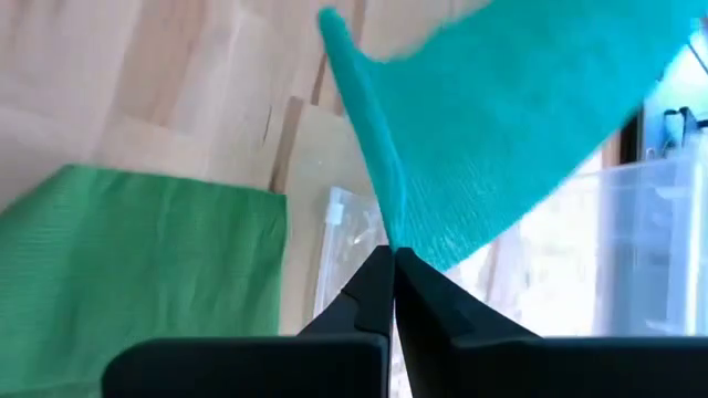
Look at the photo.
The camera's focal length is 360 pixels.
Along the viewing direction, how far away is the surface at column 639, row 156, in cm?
50.5
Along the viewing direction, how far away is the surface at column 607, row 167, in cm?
48.6
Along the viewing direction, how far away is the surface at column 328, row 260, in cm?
24.1
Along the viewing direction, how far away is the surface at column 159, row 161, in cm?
19.0
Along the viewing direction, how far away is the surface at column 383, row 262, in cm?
9.4
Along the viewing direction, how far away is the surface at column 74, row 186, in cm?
16.9
